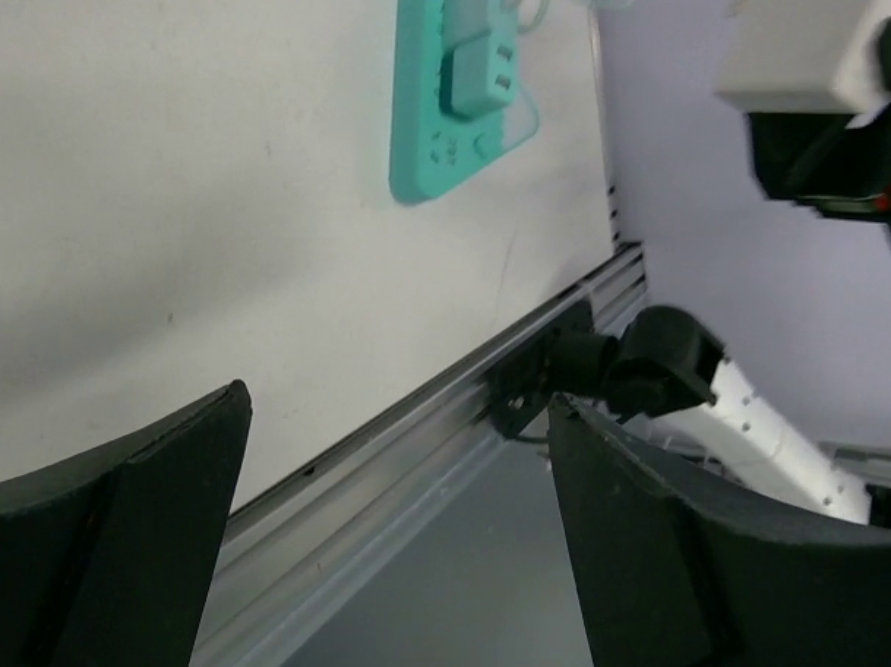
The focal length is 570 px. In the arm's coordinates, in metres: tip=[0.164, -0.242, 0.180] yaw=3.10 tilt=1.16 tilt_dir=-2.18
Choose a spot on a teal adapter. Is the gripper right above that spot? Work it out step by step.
Teal adapter: at (474, 62)
Going straight down, the gripper lands at: (115, 370)
Gap right in the image ≈ 0.177 m
Gap up in the image ≈ 0.185 m
Image right, in the arm's axes = (cos(yaw), sin(yaw)) = (cos(3.10), sin(3.10)) = (-0.999, 0.042)
Image up, in the arm's axes = (-sin(yaw), cos(yaw)) = (-0.042, -0.999)
Move = gap right × image right + gap up × image up = 0.177 × (-0.999, 0.042) + 0.185 × (-0.042, -0.999) = (-0.185, -0.177) m
Target = tip + move = (0.164, -0.242) + (-0.185, -0.177) = (-0.021, -0.419) m
Length of the move = √((-0.185)² + (-0.177)²) = 0.256 m
Lined up (within 0.02 m)? 0.256 ≥ 0.02, so no
